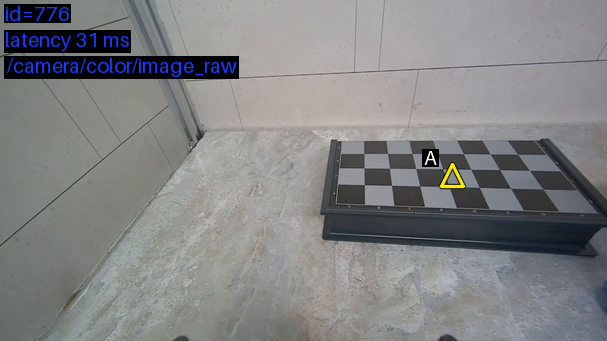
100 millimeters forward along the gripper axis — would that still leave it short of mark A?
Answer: Yes
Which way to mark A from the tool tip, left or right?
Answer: Right
